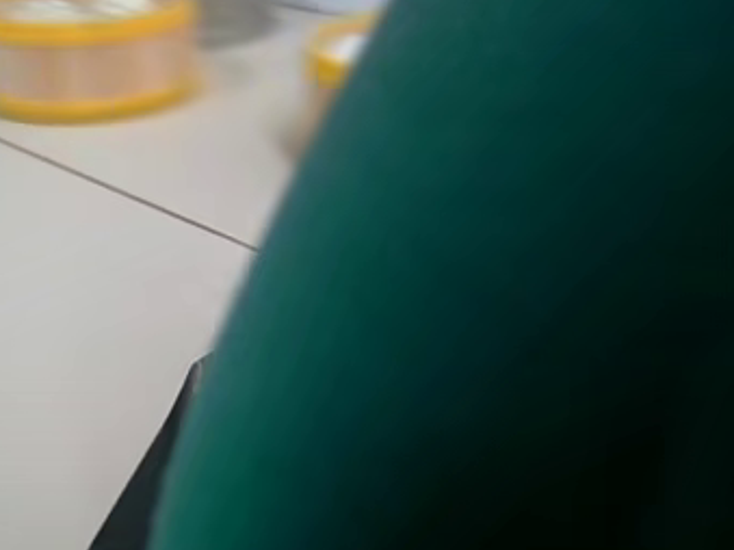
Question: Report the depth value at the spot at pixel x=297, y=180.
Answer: 0.061 meters

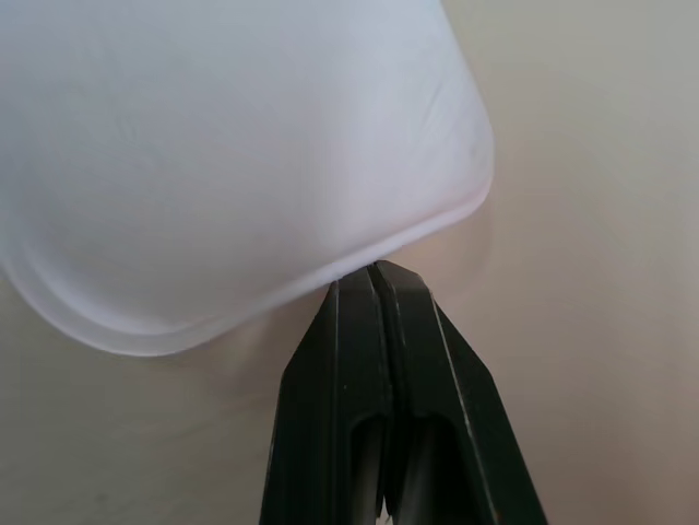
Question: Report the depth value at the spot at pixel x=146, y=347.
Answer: 0.079 meters

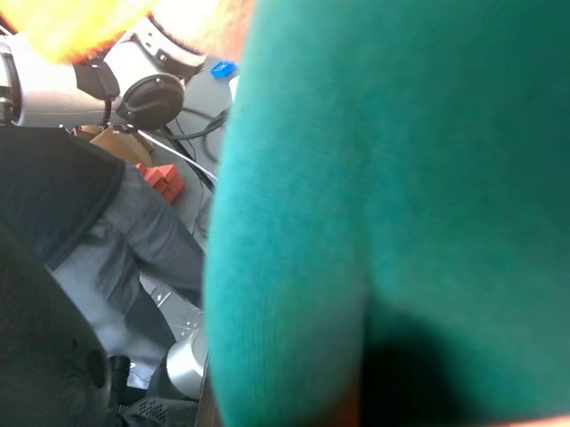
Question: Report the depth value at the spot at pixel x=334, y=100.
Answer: 0.052 meters

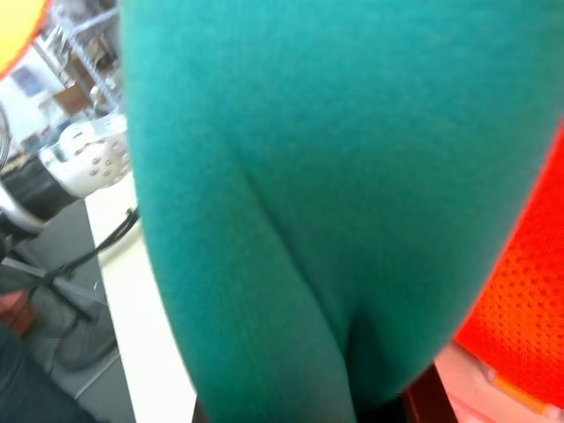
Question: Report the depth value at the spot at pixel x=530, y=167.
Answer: 0.054 meters

